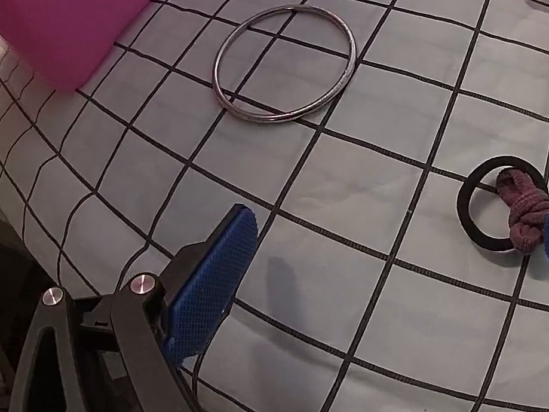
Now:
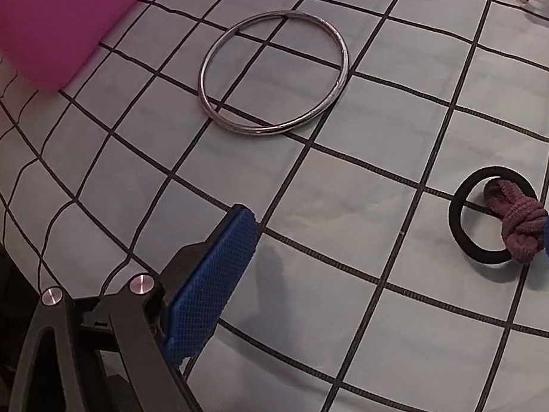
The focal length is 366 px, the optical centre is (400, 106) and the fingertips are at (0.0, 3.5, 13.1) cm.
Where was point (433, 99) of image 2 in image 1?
[438, 84]
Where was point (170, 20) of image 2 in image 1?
[183, 18]
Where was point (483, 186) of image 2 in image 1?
[496, 175]
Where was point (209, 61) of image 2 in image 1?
[222, 55]
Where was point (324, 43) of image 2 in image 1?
[332, 34]
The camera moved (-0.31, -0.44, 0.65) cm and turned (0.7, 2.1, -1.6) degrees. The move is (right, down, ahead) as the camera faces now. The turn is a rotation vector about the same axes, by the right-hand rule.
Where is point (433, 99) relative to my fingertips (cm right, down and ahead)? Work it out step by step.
Match in image 1: (438, 84)
Lens distortion: small
With the camera's turn undone = (438, 84) rotated by (-0.7, -2.1, 1.6) degrees = (425, 89)
Disparity in y = 89 − 99 = -10 px
Pixels from centre = 89 − 106 = -17 px
Depth = (focal length × move down − pixels from centre × move ahead) / disparity = (366 × (-0.44) − (-17) × 0.65) / (-10) = (-161.04 − (-11.05)) / (-10) = -149.99 / (-10) = 15.0 cm
Right of the camera = (x − centre x) × depth / focal length = (433 − 400) × 15.0 / 366 = 1.4 cm
Down from the camera = (y − centre y) × depth / focal length = (99 − 106) × 15.0 / 366 = -0.3 cm
Offset = (right, down, depth) − fingertips = (1.4, -0.3, 15.0) − (0.0, 3.5, 13.1) = (1.4, -3.8, 1.9) cm
Would closing now pinch that exact spot? no
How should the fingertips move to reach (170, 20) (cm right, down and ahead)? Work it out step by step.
Match in image 1: (183, 18)
Lens distortion: too large to triangulate
Estimated depth ≈ 17.2 cm
Right of the camera ≈ -12.9 cm
Down from the camera ≈ -4.8 cm
Offset = (right, down, depth) − fingertips = (-12.9, -4.8, 17.2) − (0.0, 3.5, 13.1) = (-12.9, -8.3, 4.1) cm
Would closing now pinch that exact spot? no
